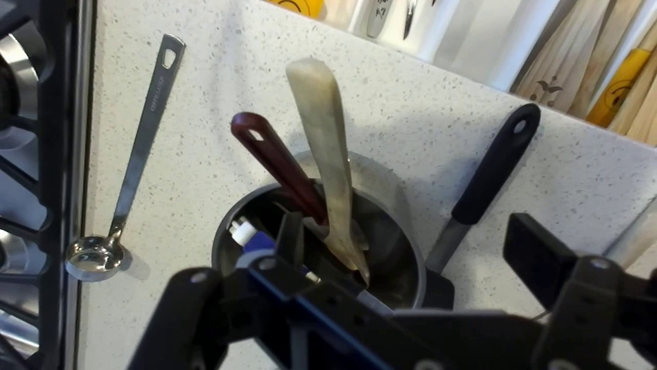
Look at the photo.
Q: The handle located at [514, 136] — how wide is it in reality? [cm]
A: 2.7 centimeters
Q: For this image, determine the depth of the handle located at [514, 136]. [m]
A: 0.319 meters
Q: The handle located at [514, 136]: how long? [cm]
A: 12.4 centimeters
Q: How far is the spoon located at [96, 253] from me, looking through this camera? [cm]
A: 43.3 centimeters
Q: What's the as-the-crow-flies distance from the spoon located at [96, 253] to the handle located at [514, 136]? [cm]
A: 45.6 centimeters
